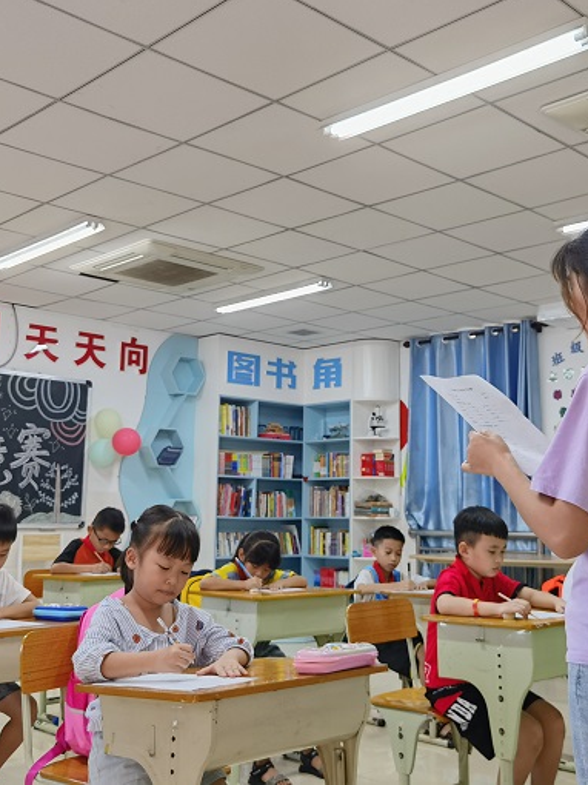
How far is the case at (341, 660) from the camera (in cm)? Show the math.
Edges: (293, 664), (377, 650)
Actual size ≈ 22.3 cm
Size in pixels = √((377 − 293)² + (664 − 650)²) = 85 px
Focal length ≈ 900 px
Depth = focal length × actual size ÷ size in pixels = 900 × 22.3 ÷ 85 = 236.1 cm
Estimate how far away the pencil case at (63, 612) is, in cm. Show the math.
Edges: (33, 611), (83, 614)
Actual size ≈ 18.0 cm
Size in pixels = √((83 − 33)² + (614 − 611)²) = 50 px
Depth = focal length × actual size ÷ size in pixels = 900 × 18.0 ÷ 50 = 324.0 cm
